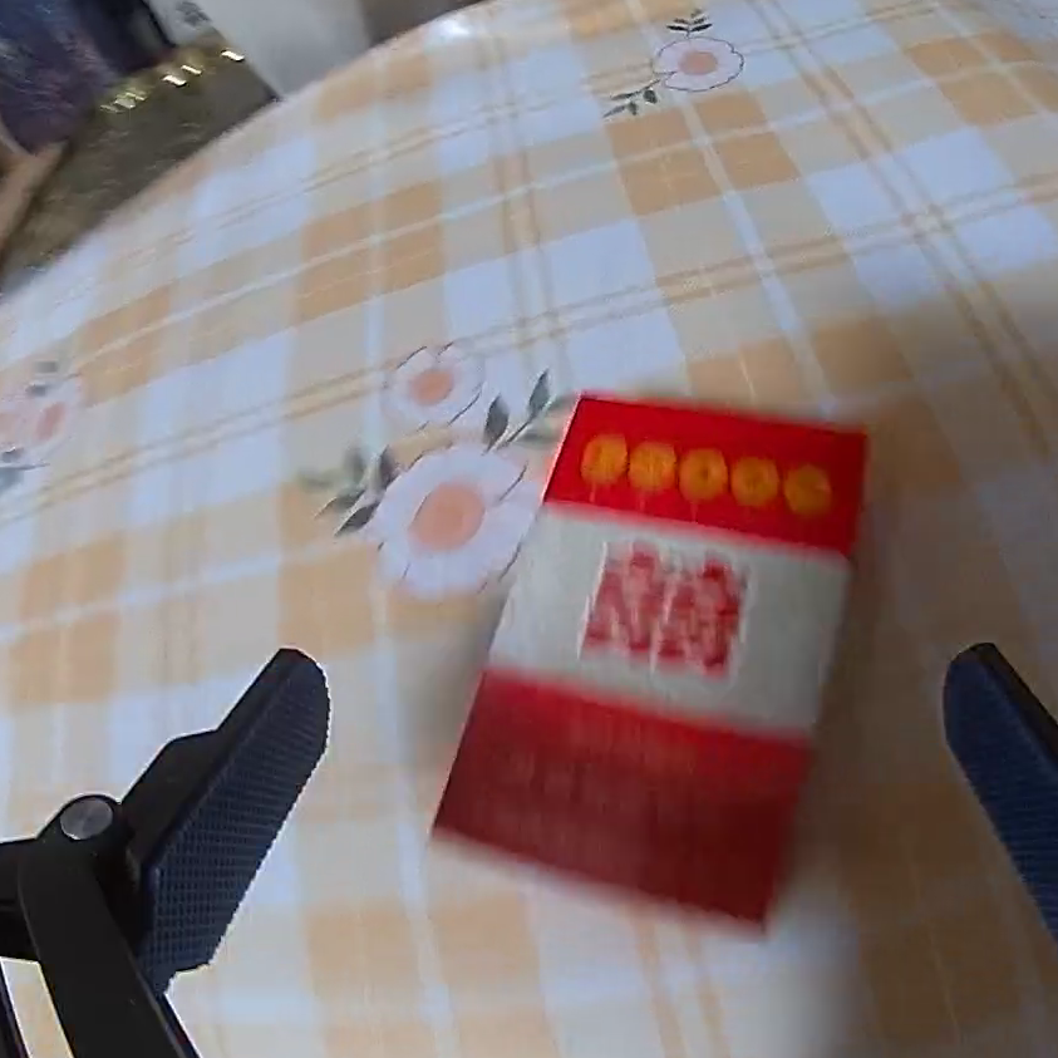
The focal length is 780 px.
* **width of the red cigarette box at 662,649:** 0.054 metres.
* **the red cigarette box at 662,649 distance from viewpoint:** 0.120 metres.
